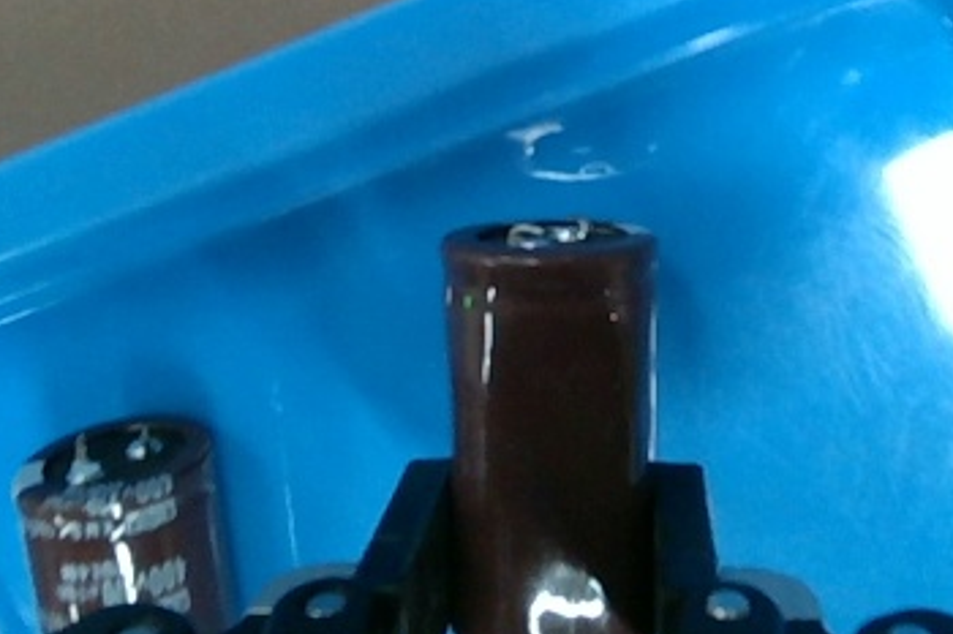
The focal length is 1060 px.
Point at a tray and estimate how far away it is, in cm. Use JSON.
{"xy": [886, 66], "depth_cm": 16.3}
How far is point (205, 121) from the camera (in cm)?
14.1
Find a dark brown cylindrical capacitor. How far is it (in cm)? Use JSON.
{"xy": [545, 297], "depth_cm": 13.9}
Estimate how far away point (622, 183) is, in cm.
17.0
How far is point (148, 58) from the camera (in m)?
0.174
